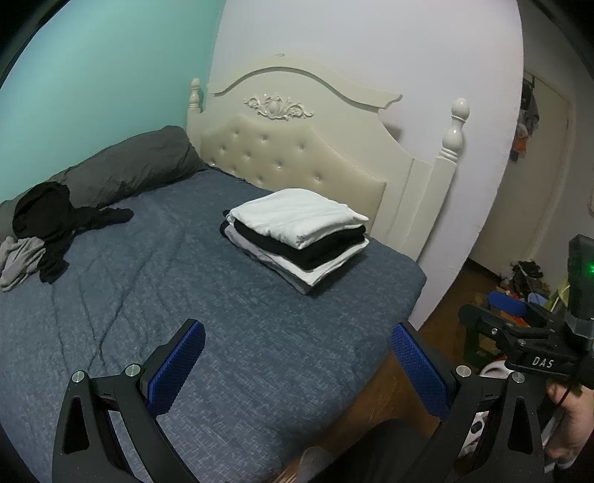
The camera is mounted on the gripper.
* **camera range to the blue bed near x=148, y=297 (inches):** 19.4
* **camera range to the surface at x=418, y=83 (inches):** 21.1
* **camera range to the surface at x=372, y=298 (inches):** 22.6
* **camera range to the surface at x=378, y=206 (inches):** 30.1
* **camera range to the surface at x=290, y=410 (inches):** 12.9
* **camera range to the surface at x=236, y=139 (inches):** 40.1
